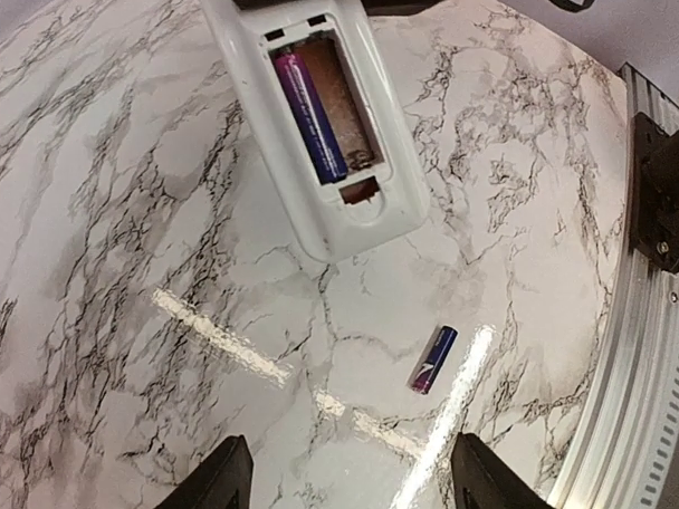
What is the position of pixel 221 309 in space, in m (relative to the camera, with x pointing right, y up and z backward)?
(-0.069, -0.032, -0.213)

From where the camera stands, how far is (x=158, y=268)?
0.713ft

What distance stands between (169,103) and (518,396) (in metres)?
0.331

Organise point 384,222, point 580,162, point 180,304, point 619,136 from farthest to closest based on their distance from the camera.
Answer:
1. point 619,136
2. point 580,162
3. point 180,304
4. point 384,222

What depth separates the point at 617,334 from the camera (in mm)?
233

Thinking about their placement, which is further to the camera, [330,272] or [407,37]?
[407,37]

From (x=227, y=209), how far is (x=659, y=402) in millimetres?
367

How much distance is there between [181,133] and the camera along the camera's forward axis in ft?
0.832

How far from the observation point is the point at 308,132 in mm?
106

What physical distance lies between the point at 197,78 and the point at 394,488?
12.92 inches

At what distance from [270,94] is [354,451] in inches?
7.22

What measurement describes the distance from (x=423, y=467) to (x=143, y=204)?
0.243 meters

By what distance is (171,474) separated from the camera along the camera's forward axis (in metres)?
0.176

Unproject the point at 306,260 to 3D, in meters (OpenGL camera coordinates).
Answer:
(-0.020, -0.004, -0.229)

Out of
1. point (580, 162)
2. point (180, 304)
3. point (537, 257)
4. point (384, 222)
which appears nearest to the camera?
point (384, 222)

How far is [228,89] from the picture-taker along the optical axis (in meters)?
0.272

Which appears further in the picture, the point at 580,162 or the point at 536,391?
the point at 580,162

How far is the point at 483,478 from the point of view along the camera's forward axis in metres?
0.067

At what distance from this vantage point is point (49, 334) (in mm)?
193

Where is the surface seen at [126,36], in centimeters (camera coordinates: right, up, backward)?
(-21.1, 21.6, -29.0)

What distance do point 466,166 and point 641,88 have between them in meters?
0.361

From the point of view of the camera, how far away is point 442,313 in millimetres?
226

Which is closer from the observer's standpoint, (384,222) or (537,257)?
(384,222)
